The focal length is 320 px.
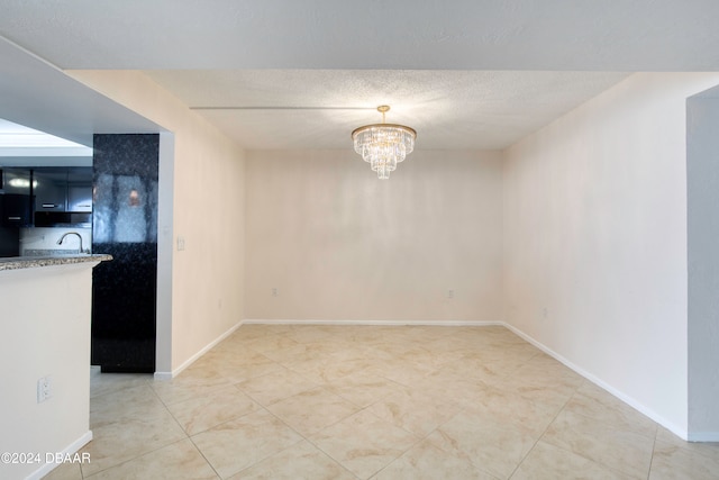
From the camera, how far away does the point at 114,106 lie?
2285mm

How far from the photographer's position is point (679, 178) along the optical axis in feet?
6.76

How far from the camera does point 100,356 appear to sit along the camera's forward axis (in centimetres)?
293

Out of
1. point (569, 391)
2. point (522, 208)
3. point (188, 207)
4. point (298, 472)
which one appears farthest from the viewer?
point (522, 208)

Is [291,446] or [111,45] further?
[291,446]

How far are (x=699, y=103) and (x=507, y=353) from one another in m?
2.66

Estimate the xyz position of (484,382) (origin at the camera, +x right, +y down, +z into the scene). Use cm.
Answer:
(111, 126, 280)

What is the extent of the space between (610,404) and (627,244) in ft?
4.05

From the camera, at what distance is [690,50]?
1573 mm

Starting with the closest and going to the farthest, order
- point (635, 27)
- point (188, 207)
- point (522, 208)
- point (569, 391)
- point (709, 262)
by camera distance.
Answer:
point (635, 27) → point (709, 262) → point (569, 391) → point (188, 207) → point (522, 208)

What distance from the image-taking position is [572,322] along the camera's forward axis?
3.12 metres

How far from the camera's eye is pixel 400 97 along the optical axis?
2.80m

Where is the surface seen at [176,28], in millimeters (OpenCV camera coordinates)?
(-837, -969, 1452)

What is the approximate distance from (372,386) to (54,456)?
204 cm

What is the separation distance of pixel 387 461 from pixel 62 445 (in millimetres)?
1819

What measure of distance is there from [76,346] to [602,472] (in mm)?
3055

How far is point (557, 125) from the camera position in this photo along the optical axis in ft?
11.0

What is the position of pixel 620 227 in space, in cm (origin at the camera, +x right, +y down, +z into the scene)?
(209, -10, 254)

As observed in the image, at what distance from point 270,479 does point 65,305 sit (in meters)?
1.49

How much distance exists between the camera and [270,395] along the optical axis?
257cm

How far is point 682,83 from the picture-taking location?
2.06 metres

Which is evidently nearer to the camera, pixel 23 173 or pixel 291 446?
pixel 291 446

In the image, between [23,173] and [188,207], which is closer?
[188,207]
